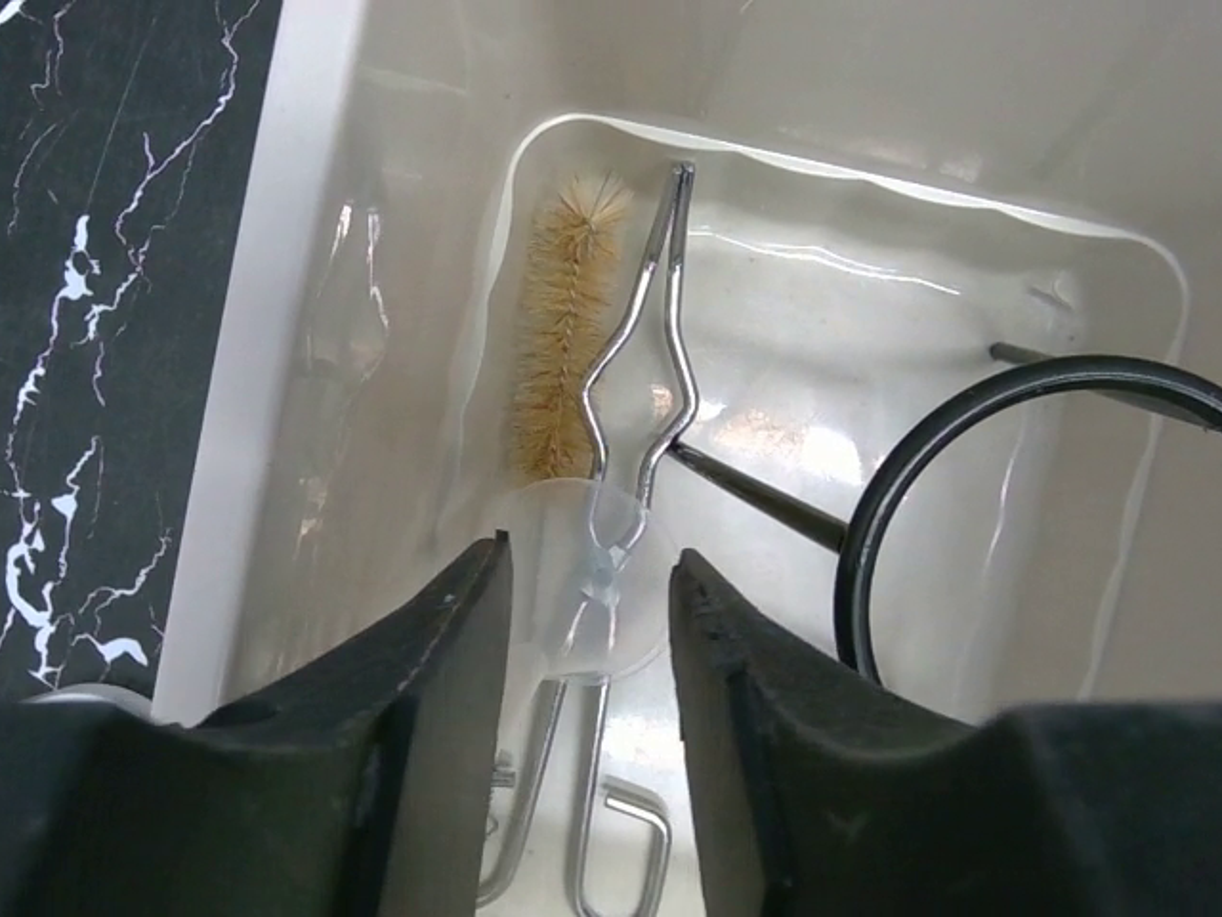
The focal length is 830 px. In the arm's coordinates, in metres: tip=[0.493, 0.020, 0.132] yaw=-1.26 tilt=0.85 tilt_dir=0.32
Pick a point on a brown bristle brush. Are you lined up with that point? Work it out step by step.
Brown bristle brush: pixel (575, 237)
Spot straight below the gripper: (593, 514)
Gap right in the picture ~ -0.006 m
Gap up in the picture ~ 0.081 m
Picture right, in the arm's axes = (cos(yaw), sin(yaw)) = (cos(-1.26), sin(-1.26)) = (0.306, -0.952)
Picture up, in the arm's axes = (-sin(yaw), cos(yaw)) = (0.952, 0.306)
Move = gap right * picture right + gap up * picture up = -0.006 * (0.306, -0.952) + 0.081 * (0.952, 0.306) = (0.075, 0.030) m
New position = tip + move = (0.493, 0.020) + (0.075, 0.030) = (0.568, 0.050) m
Length of the move = sqrt(0.075**2 + 0.030**2) = 0.081 m
Lined up (within 0.02 m)? 0.081 >= 0.02, so no
